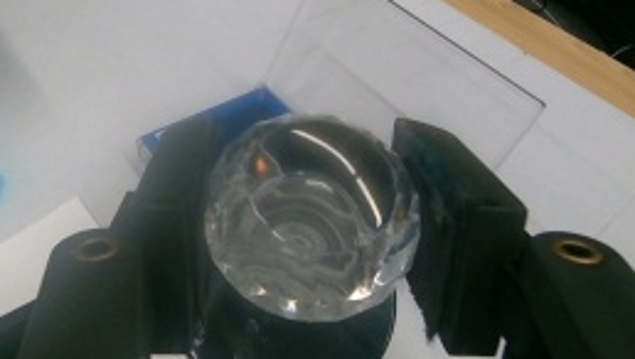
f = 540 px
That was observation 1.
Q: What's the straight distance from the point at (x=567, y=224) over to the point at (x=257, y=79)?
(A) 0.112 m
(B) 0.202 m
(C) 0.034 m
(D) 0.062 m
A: B
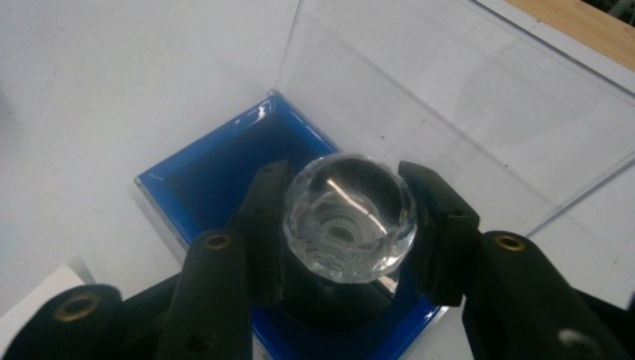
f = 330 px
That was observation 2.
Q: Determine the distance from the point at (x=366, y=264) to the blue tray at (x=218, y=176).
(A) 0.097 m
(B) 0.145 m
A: A
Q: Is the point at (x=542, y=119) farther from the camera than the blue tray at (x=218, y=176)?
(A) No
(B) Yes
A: B
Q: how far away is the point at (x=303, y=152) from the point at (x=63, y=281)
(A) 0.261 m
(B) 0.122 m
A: B
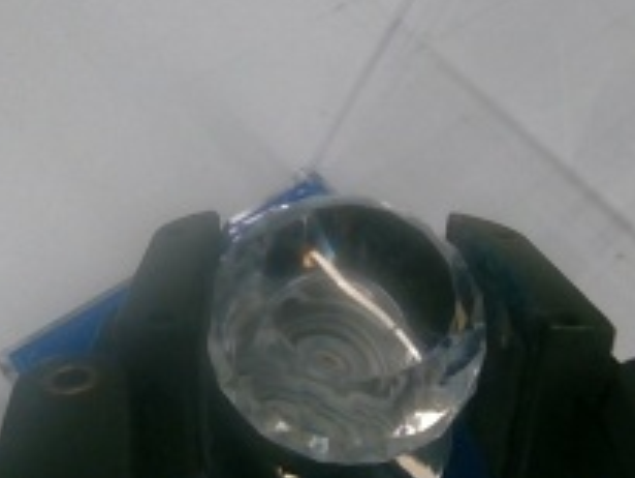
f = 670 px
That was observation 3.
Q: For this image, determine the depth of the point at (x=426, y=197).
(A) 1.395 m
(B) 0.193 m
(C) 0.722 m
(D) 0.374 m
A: B
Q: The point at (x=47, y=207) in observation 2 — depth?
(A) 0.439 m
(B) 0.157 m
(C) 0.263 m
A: B
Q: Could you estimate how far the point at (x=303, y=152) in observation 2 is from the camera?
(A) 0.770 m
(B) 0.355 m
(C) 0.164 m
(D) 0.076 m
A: C
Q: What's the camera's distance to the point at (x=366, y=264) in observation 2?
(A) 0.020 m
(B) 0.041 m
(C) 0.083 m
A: C
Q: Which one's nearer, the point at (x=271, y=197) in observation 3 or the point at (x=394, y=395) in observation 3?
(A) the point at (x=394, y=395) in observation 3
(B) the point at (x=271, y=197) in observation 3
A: A
